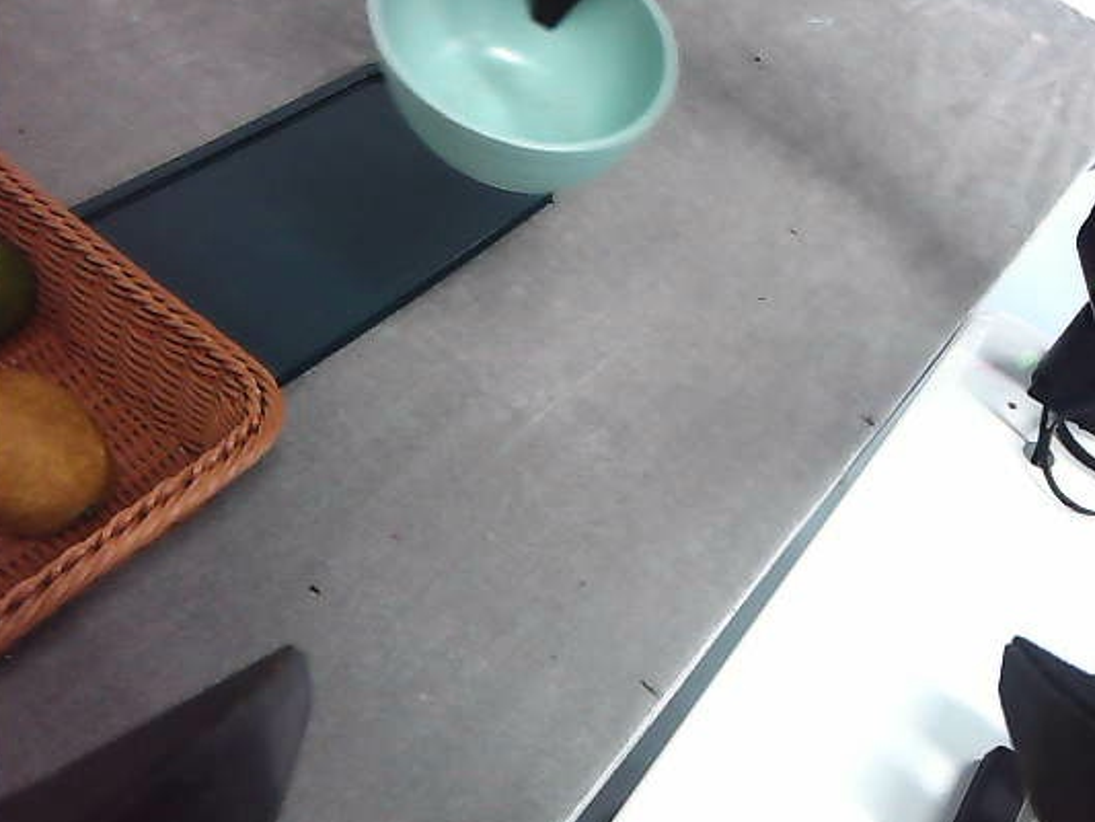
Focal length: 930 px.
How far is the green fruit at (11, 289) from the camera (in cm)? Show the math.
Actual size ≈ 4.1 cm
Edges: (11, 245), (11, 333)
Apparent size = 333 − 245 = 88 px
Distance from the camera = focal length × actual size ÷ apparent size = 930 × 4.1 ÷ 88 = 43.3 cm
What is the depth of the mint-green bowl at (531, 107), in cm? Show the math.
Actual size ≈ 13.8 cm
Edges: (385, 70), (676, 70)
Apparent size = 676 − 385 = 291 px
Distance from the camera = focal length × actual size ÷ apparent size = 930 × 13.8 ÷ 291 = 44.1 cm
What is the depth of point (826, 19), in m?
0.811
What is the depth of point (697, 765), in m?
0.414
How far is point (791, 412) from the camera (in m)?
0.546
